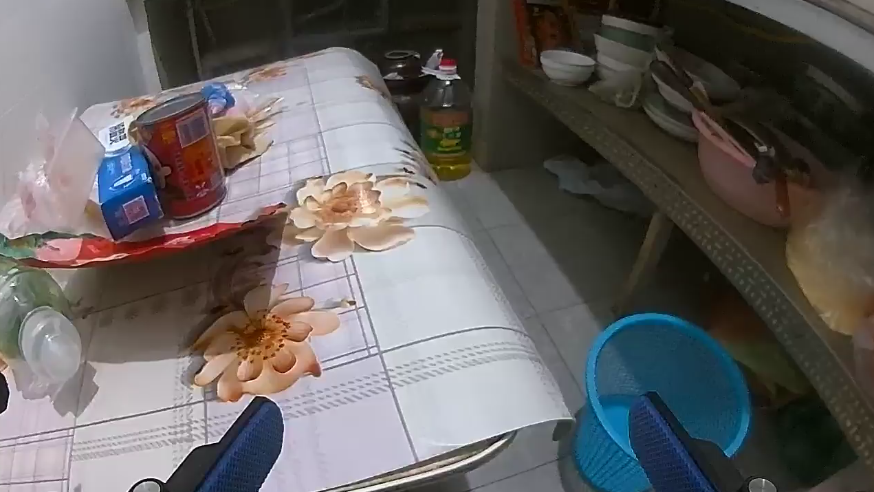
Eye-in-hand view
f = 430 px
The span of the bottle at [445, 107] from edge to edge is 14.6 centimeters.
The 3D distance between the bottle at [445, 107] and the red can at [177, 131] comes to 91.4 centimeters.
